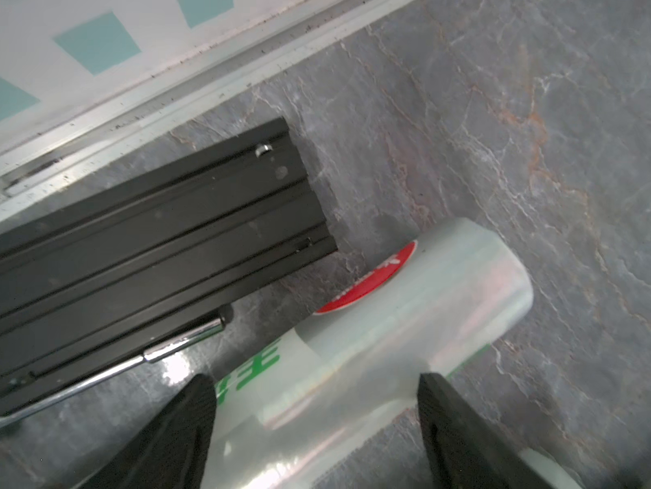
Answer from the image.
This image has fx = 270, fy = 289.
the surface at (396, 76) or the surface at (60, 294) nearer to camera
Return JSON.
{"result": "surface at (60, 294)"}

Say whether the surface at (239, 217) sits closer to the lens than the surface at (628, 129) does. Return JSON.
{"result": true}

Based on this photo, what's the distance between the surface at (628, 129) and the surface at (79, 172) (cm)? Return JSON.
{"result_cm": 31.2}

Could you check if the surface at (138, 410) is closer to the camera than 27 cm? Return JSON.
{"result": true}

Less than 19 cm from the camera: is that where the surface at (354, 133) is? Return JSON.
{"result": true}

Distance, the surface at (60, 294) to the surface at (354, 133) (cm)? Return JSON.
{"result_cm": 15.0}

please estimate depth for the surface at (79, 172)
(in cm) Return JSON.
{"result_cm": 12.7}

